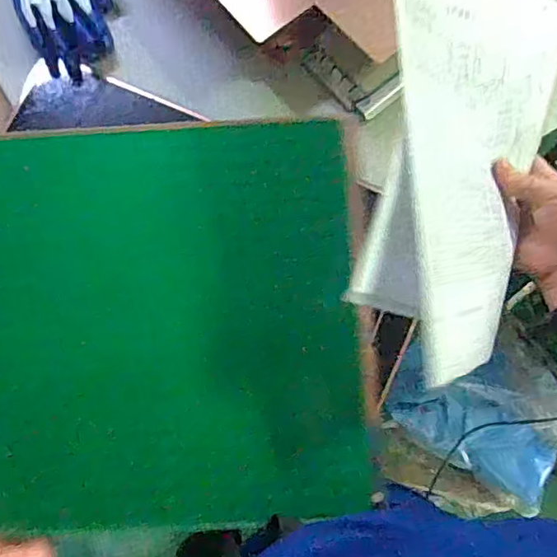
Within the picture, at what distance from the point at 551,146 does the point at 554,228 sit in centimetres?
96.1

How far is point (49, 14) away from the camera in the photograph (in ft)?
2.240

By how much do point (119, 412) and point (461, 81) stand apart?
0.440 metres

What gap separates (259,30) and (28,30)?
0.297 metres

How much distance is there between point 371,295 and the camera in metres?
0.406

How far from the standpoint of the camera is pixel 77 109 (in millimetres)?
706

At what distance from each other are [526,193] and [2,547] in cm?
55.3

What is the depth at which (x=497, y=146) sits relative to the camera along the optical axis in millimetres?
514

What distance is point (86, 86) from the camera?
719 mm

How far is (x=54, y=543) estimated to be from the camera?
433 millimetres

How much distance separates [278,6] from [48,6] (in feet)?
0.952

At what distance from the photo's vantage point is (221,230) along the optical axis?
1.860 ft

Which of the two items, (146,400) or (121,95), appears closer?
(146,400)

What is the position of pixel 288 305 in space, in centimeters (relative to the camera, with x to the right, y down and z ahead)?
(0.7, 3.0, 54.7)

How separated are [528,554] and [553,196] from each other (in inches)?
12.00

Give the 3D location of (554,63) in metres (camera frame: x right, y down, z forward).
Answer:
(0.247, -0.192, 0.534)

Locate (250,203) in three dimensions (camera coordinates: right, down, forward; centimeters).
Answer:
(-3.3, -7.5, 56.2)

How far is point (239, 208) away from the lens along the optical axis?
1.852 ft

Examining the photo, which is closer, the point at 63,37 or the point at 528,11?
the point at 528,11

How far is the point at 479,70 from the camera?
49.5 cm

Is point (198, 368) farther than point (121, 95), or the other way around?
point (121, 95)
